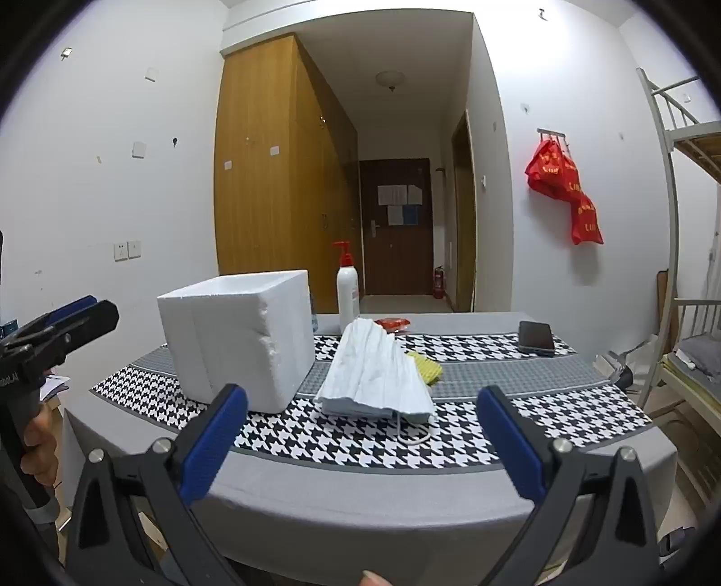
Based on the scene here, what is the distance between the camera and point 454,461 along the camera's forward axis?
23.6 cm

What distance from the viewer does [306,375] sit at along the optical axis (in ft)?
1.38

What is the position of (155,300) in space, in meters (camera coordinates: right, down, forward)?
(-1.097, -0.031, 1.173)

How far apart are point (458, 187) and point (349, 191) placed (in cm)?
132.5

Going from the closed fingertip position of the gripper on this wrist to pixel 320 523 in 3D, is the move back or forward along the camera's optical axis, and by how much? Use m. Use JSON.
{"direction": "forward", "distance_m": 0.049}

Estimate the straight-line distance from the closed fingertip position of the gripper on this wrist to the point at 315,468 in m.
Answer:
0.17

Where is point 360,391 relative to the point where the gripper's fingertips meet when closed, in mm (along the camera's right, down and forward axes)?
(-2, 56, 163)

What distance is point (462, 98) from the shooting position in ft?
6.02

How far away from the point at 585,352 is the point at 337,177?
269.7cm

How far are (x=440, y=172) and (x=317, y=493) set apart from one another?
4.14 metres

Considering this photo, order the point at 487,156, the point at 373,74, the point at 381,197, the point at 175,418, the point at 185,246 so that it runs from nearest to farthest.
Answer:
1. the point at 175,418
2. the point at 185,246
3. the point at 487,156
4. the point at 373,74
5. the point at 381,197

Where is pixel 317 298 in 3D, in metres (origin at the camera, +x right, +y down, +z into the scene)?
(-0.335, -0.065, 2.106)

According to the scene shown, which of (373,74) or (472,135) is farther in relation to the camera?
(373,74)

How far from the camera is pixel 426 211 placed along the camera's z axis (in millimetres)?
3810

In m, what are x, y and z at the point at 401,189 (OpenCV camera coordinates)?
(0.591, -1.716, 3.787)

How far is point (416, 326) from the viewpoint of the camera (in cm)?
63.7

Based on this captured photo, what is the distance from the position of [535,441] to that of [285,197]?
171.7cm

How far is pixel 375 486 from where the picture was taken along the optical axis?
0.712 feet

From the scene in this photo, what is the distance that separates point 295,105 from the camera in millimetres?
1462

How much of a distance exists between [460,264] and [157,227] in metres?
2.78

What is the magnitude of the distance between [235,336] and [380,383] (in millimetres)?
179

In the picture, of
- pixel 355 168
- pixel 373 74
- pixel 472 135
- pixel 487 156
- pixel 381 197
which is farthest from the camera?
pixel 381 197

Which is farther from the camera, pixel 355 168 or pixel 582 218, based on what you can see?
pixel 355 168

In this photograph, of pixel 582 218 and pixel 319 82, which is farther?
pixel 319 82

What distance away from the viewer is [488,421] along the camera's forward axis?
0.302 feet

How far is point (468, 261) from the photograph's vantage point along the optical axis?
9.196 feet

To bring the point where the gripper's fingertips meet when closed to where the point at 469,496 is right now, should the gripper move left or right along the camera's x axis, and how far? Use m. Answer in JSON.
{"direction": "right", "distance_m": 0.095}
